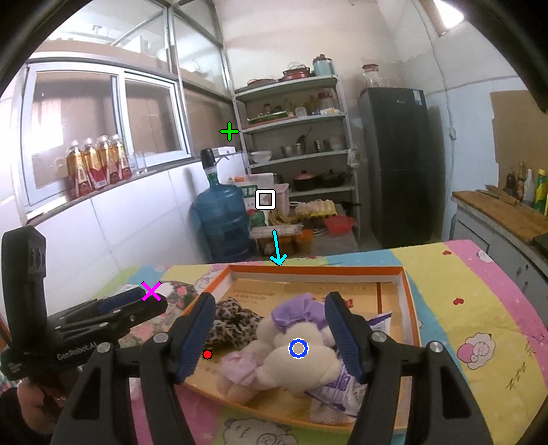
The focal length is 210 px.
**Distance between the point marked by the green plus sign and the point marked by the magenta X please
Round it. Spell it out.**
Seventy-six inches

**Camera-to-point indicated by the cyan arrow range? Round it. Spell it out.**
Seventeen inches

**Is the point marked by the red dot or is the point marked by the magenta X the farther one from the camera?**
The point marked by the magenta X

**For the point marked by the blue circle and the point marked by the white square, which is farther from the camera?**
The point marked by the white square

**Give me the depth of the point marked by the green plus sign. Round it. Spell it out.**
Seventy-two inches

